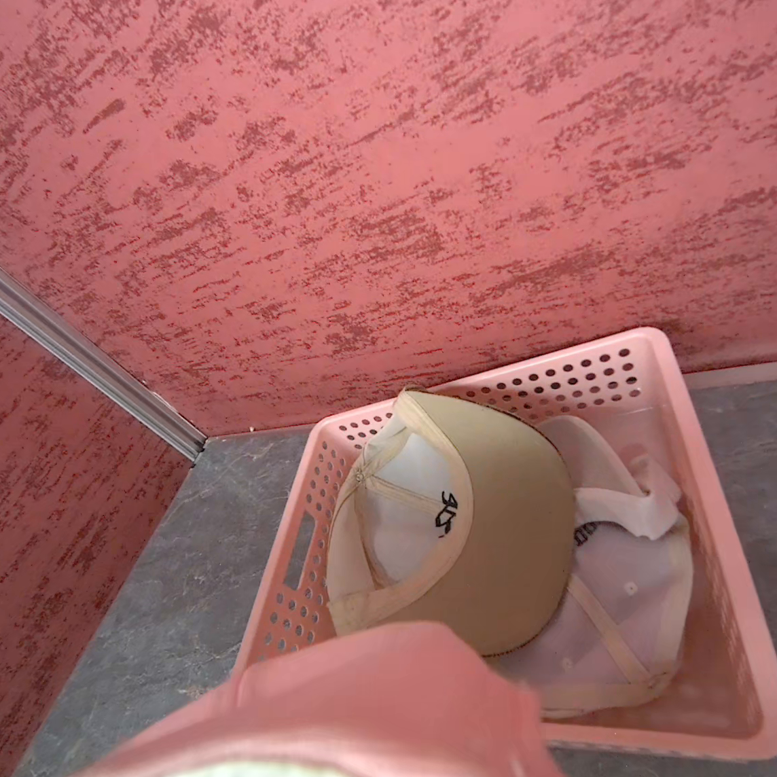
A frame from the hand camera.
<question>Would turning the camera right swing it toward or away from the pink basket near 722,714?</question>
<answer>toward</answer>
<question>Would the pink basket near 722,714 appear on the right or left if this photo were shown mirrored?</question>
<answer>left</answer>
